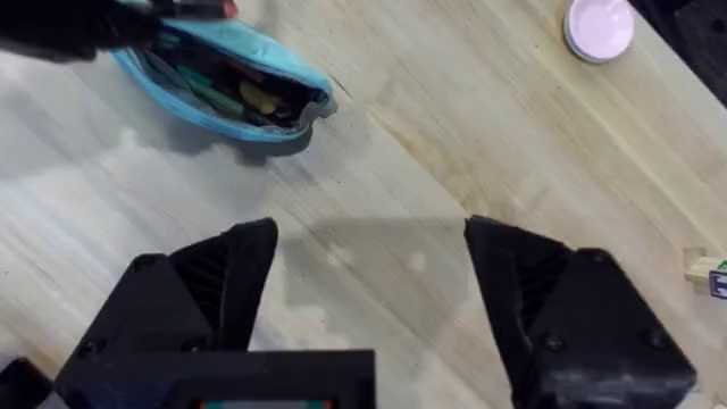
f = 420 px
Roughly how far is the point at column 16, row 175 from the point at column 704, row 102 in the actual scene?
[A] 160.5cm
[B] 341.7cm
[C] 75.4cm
C
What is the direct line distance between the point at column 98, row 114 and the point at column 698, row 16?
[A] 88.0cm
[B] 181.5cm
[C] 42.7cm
B
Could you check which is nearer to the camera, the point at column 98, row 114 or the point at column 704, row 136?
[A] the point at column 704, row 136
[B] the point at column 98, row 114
B
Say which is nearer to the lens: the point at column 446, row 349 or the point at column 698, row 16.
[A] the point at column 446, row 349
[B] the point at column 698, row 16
A
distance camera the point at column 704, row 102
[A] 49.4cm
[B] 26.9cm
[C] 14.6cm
A
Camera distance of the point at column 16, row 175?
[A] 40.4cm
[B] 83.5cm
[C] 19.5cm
A
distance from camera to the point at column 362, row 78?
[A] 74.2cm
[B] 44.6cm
B
